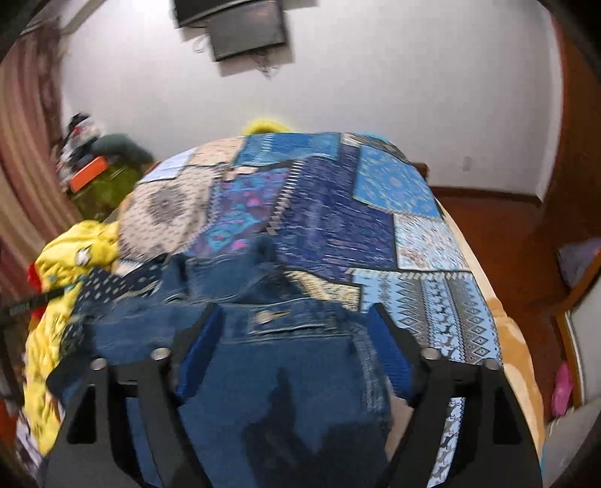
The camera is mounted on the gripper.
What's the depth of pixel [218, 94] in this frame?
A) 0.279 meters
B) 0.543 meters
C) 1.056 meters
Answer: C
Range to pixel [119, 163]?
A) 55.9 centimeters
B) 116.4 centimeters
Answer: B
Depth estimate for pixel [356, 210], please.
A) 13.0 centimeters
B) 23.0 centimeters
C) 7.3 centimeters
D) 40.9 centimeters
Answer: D
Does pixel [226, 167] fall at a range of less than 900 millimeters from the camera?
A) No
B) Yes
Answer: B
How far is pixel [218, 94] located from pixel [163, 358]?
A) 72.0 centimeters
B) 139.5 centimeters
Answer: B
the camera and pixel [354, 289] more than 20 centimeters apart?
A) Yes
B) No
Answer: A
